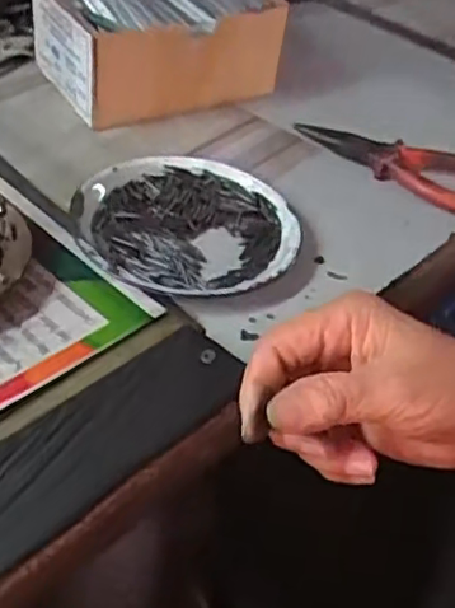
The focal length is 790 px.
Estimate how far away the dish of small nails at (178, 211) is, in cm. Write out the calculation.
Edges: (72, 222), (301, 224)
Real size ≈ 14.1 cm
Size in the image = √((301 − 72)² + (224 − 222)²) = 229 px
Depth = focal length × real size ÷ size in the image = 790 × 14.1 ÷ 229 = 48.6 cm
